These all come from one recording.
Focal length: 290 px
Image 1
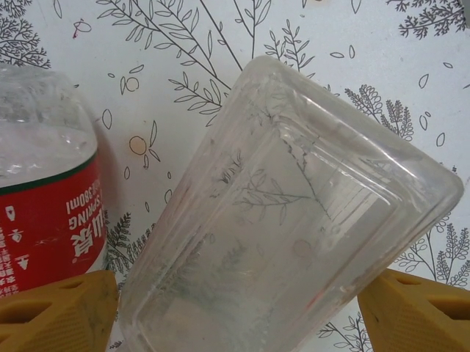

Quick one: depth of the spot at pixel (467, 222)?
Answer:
approximately 4.8 inches
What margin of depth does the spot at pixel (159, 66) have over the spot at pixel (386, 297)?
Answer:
approximately 1.7 inches
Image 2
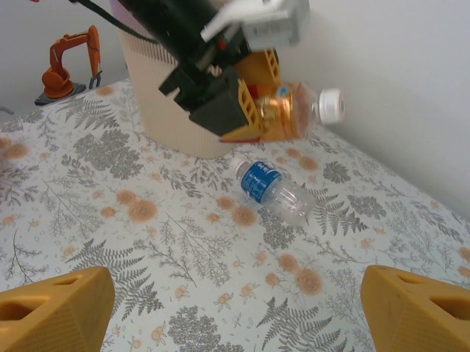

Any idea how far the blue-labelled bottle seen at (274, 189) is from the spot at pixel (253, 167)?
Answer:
approximately 2.0 inches
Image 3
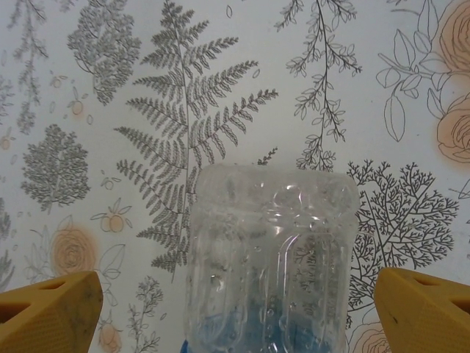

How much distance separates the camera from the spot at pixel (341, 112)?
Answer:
approximately 5.4 inches
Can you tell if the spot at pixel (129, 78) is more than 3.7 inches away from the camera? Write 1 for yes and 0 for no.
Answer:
1
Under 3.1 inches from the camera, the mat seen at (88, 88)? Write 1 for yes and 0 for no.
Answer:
0
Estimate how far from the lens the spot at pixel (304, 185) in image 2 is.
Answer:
approximately 22.2 inches
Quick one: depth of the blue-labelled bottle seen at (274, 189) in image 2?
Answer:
approximately 18.9 inches
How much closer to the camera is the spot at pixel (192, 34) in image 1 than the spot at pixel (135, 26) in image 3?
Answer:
2.4 inches
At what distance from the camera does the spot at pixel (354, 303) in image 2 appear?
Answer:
approximately 16.7 inches
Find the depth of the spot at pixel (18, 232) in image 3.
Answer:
approximately 8.2 inches
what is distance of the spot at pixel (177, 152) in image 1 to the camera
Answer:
approximately 5.1 inches
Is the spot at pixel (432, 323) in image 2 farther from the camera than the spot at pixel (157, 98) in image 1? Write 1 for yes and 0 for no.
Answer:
0
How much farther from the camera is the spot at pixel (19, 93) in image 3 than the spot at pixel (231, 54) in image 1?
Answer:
3.6 inches
